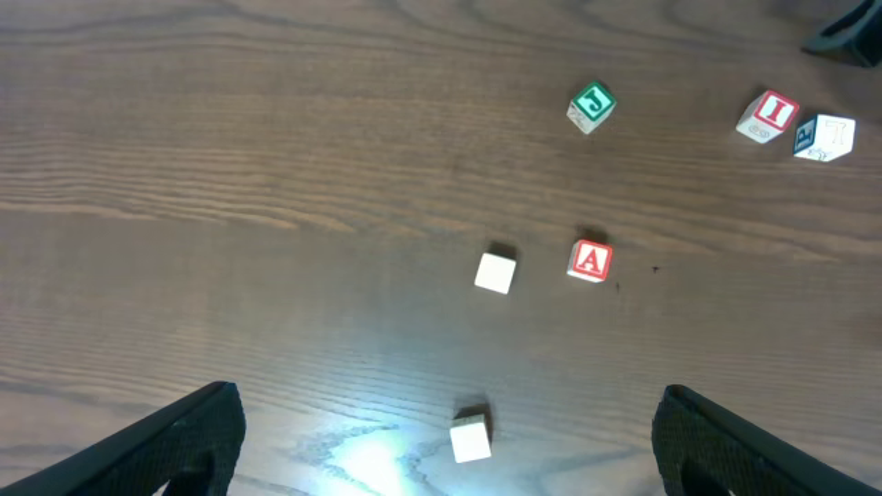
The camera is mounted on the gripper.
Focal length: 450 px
Going left to right through the image, is the pale cube located at (593,105) the first of the block located at (769,115) and the pale cube located at (593,105) you would count?
Yes.
A mislabeled point sits on the pale cube located at (593,105) although it was supposed to mark the block located at (769,115). Is the mistake an offset to the right or left?
Left.
